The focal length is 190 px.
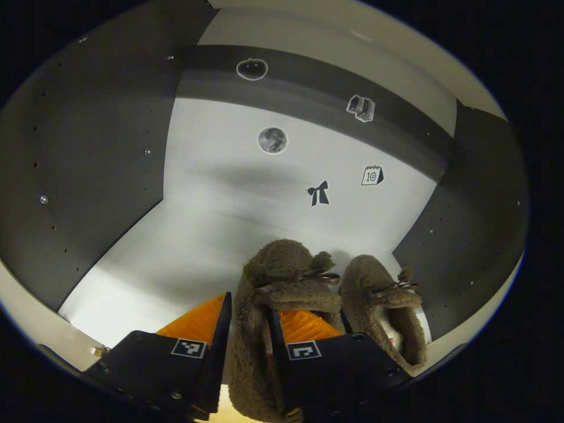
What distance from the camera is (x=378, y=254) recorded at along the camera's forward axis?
375mm

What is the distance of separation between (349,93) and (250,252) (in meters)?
0.317

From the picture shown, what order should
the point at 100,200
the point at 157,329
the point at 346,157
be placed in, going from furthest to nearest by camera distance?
1. the point at 346,157
2. the point at 100,200
3. the point at 157,329

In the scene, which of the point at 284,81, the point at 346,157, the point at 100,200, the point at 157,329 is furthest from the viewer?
the point at 346,157

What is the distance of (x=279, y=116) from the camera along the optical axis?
247mm

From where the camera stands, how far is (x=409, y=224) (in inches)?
14.31

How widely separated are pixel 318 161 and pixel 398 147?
0.161 metres

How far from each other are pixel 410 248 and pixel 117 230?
0.518m

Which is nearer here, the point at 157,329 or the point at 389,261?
the point at 157,329

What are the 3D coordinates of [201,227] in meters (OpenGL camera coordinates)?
(-0.126, -0.029, -0.276)

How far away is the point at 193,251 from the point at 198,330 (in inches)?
6.55

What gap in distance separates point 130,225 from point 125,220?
0.017m

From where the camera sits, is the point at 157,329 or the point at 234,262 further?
the point at 234,262

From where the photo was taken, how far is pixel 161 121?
0.738 feet

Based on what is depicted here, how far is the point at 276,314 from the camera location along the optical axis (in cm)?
9.6

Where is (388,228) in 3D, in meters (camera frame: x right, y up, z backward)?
(0.255, -0.043, -0.394)

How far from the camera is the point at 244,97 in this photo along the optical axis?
22.4cm

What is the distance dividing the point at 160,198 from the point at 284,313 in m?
0.328

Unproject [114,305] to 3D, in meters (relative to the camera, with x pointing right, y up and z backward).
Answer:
(-0.152, -0.101, -0.099)

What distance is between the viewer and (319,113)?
0.246 metres

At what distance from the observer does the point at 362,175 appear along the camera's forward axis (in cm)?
31.3

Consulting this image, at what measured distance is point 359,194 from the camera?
33.8 centimetres
